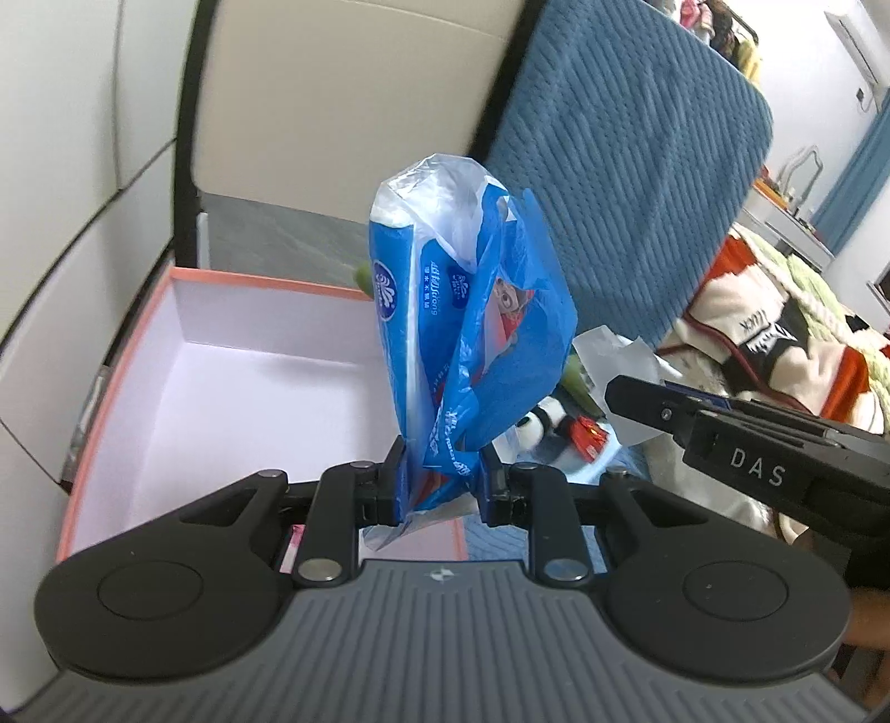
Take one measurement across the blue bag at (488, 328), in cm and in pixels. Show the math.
Real size: about 5.9 cm
Endpoints: (382, 340), (576, 319)
Size in pixels = sqrt((576 - 382)^2 + (340 - 319)^2) = 195 px
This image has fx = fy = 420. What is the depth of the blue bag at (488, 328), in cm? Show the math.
Distance = focal length * real size / size in pixels = 420 * 5.9 / 195 = 12.7 cm
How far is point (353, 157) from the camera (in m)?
0.392
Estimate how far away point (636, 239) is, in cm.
46.4
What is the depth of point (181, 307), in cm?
42.4
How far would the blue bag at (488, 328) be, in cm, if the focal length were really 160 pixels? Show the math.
Distance = focal length * real size / size in pixels = 160 * 5.9 / 195 = 4.8 cm
